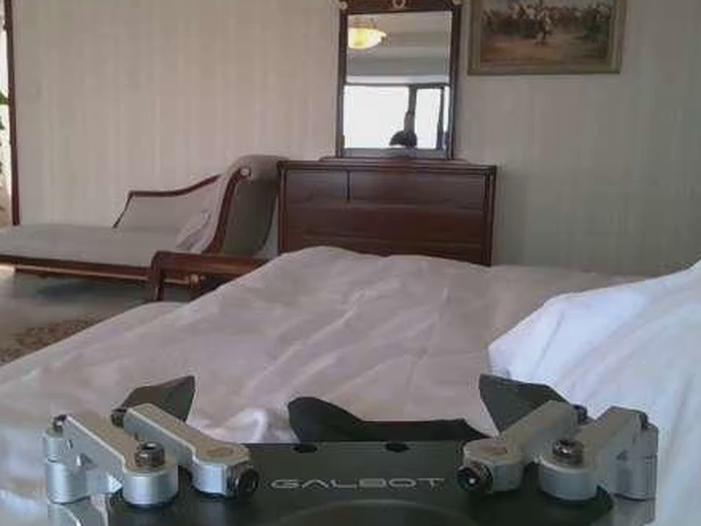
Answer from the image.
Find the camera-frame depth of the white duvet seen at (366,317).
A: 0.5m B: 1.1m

B

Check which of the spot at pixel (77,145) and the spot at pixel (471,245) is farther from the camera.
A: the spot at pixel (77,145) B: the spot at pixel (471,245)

A

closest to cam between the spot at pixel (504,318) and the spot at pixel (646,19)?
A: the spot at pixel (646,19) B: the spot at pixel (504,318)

B

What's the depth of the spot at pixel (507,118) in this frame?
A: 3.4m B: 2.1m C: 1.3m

A

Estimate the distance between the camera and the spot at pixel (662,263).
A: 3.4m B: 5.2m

A

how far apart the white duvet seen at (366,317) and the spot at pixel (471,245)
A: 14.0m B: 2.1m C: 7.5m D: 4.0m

B

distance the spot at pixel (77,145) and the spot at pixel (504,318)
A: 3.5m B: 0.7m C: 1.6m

A

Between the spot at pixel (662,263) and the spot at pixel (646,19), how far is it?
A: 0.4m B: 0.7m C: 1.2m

C

